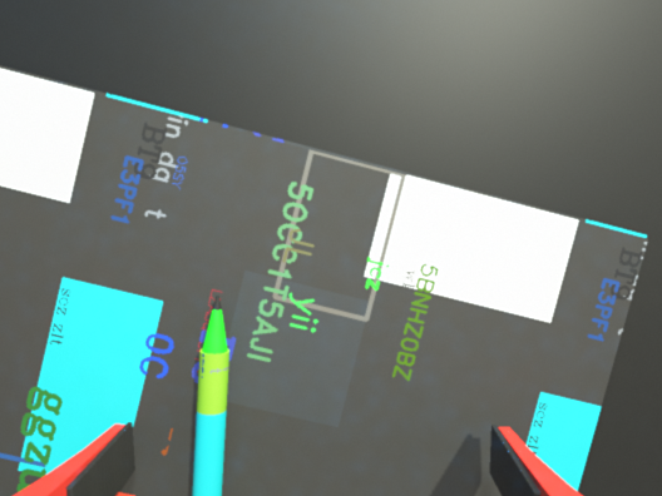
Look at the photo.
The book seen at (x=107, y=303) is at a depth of 13 cm.
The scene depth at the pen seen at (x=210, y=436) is 13 cm.
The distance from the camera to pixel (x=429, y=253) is 14 cm.
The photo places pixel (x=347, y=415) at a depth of 14 cm.
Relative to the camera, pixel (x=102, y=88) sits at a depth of 14 cm.
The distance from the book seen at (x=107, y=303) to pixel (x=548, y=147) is 15 cm.
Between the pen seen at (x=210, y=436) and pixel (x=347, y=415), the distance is 4 cm.
